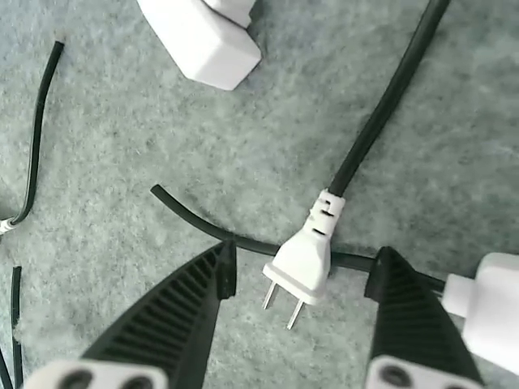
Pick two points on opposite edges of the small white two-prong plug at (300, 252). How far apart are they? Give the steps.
Actual size ≈ 1.9 cm
Edge pixels: (286, 241), (327, 273)
Size in pixels = √((327 - 286)² + (273 - 241)²) = 52 px
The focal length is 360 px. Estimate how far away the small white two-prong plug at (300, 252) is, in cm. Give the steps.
Distance = focal length × actual size / size in pixels = 360 × 1.9 / 52 = 13.2 cm
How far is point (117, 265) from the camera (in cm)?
20.5
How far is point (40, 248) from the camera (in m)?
0.242
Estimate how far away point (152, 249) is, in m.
0.190
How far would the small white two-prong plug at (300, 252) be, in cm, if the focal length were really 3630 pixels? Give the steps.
Distance = focal length × actual size / size in pixels = 3630 × 1.9 / 52 = 132.6 cm
